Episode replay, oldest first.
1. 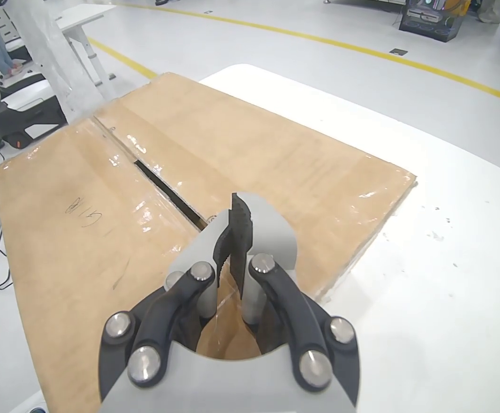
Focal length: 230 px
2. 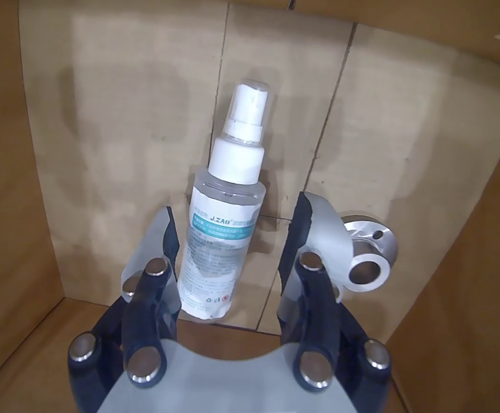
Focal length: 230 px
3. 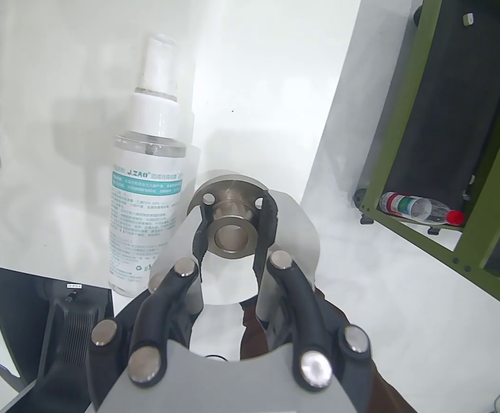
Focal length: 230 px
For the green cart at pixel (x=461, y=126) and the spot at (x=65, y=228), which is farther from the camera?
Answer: the green cart at pixel (x=461, y=126)
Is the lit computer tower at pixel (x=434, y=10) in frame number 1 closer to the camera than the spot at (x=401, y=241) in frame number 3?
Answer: no
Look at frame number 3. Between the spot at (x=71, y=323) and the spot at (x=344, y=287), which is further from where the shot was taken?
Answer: the spot at (x=344, y=287)
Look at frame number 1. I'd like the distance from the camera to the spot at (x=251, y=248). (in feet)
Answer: 0.3 feet
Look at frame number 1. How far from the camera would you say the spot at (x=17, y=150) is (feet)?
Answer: 5.2 feet
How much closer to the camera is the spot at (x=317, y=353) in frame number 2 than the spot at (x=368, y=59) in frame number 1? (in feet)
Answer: 5.7 feet
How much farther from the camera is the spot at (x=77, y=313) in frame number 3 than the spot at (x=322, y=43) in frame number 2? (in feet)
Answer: 1.5 feet
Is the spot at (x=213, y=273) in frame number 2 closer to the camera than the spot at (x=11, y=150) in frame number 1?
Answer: yes
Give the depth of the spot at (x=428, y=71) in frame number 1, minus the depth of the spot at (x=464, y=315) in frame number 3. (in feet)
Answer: 1.7 feet
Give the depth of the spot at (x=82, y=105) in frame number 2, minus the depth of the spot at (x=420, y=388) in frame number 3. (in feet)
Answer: -3.7 feet
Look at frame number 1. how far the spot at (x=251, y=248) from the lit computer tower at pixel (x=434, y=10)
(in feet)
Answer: 9.5 feet
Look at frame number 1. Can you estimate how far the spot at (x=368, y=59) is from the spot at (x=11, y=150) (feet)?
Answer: 9.6 feet
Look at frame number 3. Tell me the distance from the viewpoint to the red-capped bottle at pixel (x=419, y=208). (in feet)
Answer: 2.0 feet
